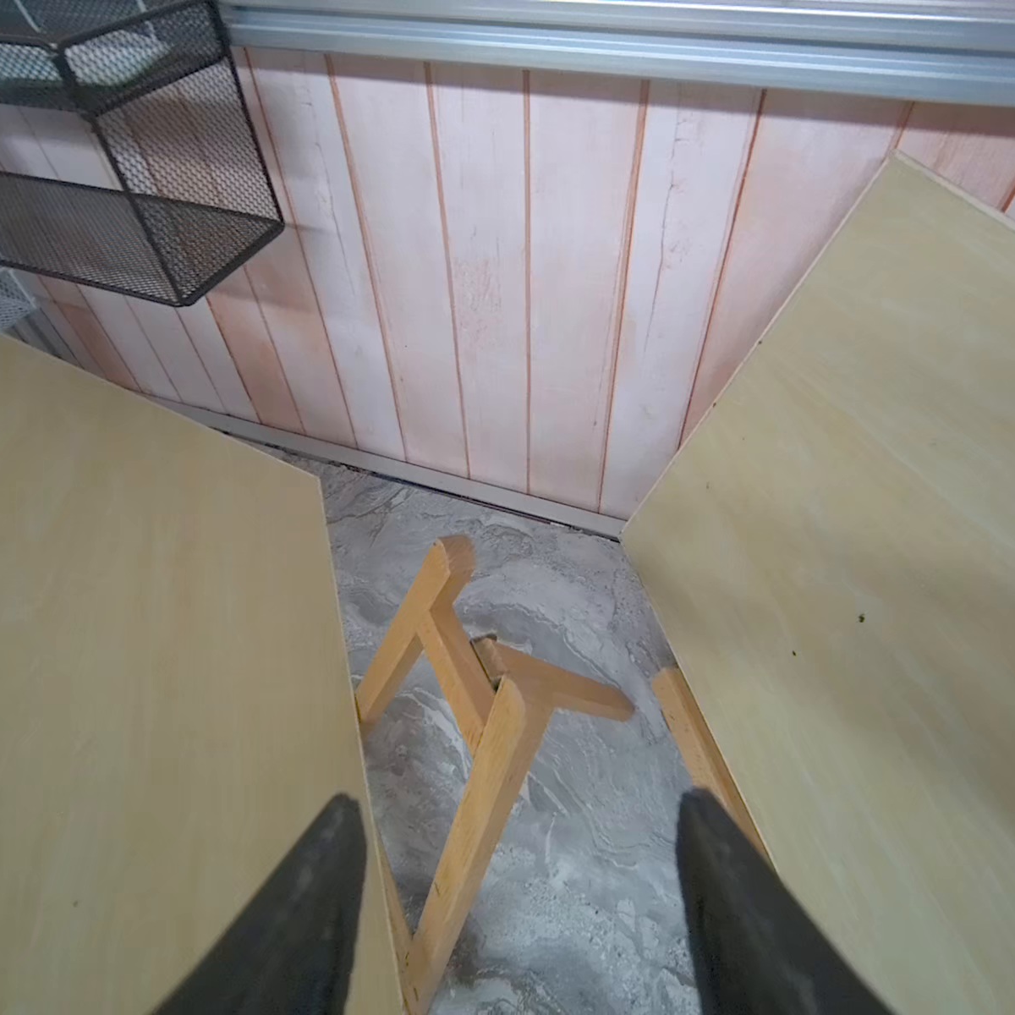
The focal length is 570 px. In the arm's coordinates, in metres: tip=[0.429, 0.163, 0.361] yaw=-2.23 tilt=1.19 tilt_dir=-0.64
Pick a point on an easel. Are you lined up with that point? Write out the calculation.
Easel: pixel (503, 688)
Going straight down, the gripper lands at: (548, 987)
Offset right in the image ≈ -0.014 m
Offset up in the image ≈ 0.072 m
Image right, in the arm's axes = (cos(yaw), sin(yaw)) = (cos(-2.23), sin(-2.23)) = (-0.612, -0.790)
Image up, in the arm's axes = (-sin(yaw), cos(yaw)) = (0.790, -0.612)
Move = offset right * image right + offset up * image up = -0.014 * (-0.612, -0.790) + 0.072 * (0.790, -0.612) = (0.065, -0.033) m
Goal = tip + move = (0.429, 0.163) + (0.065, -0.033) = (0.494, 0.130) m
Distance to move = sqrt(0.065^2 + (-0.033)^2) = 0.073 m
Lined up (within 0.02 m)? 0.073 >= 0.02, so no
